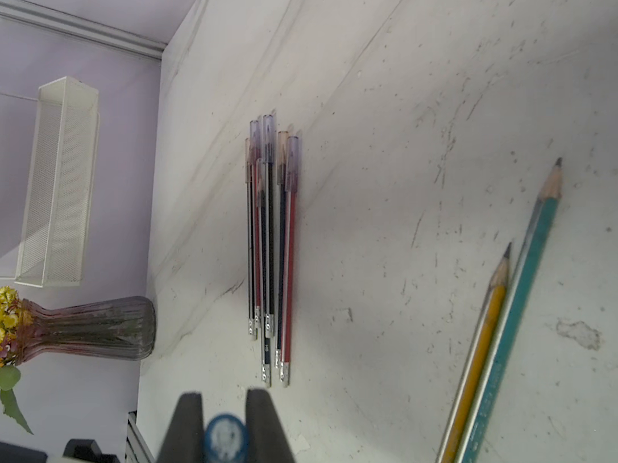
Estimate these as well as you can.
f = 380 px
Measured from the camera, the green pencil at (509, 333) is twenty centimetres away.
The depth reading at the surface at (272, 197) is thirty-seven centimetres.
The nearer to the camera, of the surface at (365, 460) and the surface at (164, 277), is the surface at (365, 460).
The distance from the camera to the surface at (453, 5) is twenty-three centimetres.
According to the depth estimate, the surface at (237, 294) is forty-two centimetres from the camera.
